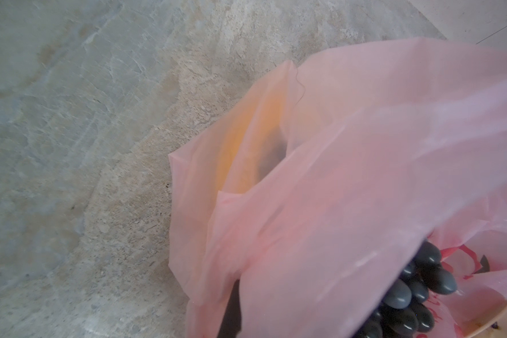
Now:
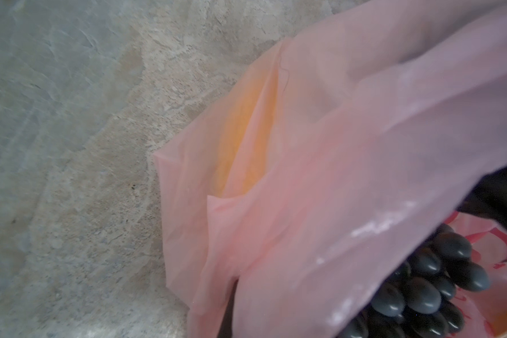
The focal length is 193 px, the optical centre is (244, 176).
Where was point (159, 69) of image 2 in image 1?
[191, 91]
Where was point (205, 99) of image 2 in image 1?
[227, 117]
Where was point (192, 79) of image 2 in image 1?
[217, 100]
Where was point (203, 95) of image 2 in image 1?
[225, 113]
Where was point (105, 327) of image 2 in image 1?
[138, 304]
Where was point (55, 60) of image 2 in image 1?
[113, 82]
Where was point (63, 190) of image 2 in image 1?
[112, 185]
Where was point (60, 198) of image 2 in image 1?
[109, 191]
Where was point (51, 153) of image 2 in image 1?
[105, 154]
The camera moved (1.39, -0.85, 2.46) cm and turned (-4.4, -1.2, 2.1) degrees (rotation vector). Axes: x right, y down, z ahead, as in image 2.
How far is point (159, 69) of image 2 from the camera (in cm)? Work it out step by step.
Same point in image 1: (191, 91)
Lens distortion: small, but non-square pixels can throw off triangulation
Estimated depth ≈ 12.7 cm
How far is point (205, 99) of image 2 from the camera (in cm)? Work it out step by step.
Same point in image 1: (227, 117)
Lens distortion: small
With the camera's turn undone = (227, 117) rotated by (4.4, 1.2, -2.1) degrees = (228, 101)
Shift in x = 228 - 205 = 23 px
Pixels from centre = 228 - 244 = -16 px
Depth = (focal length · move right - pixels from centre · move ahead) / shift = (193 · 1.39 - (-16) · 2.46) / 23 = (268.27 - (-39.36)) / 23 = 307.63 / 23 = 13.4 cm
